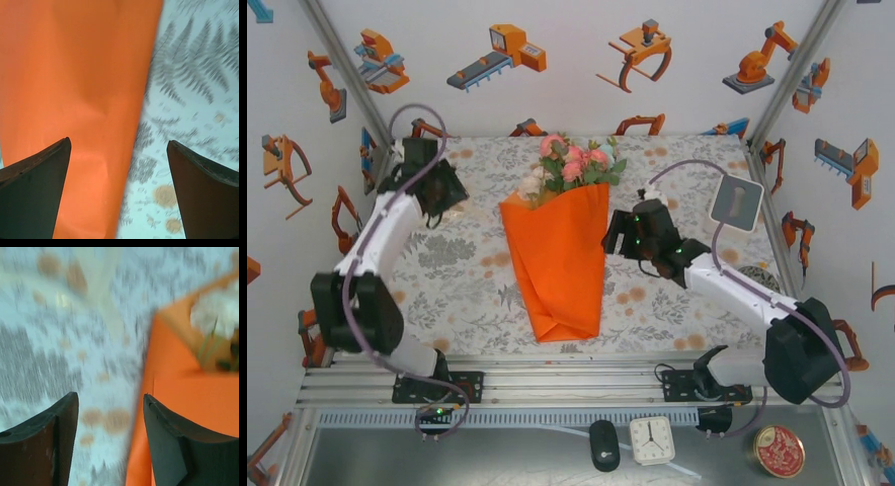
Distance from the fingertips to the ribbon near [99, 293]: 18 cm.
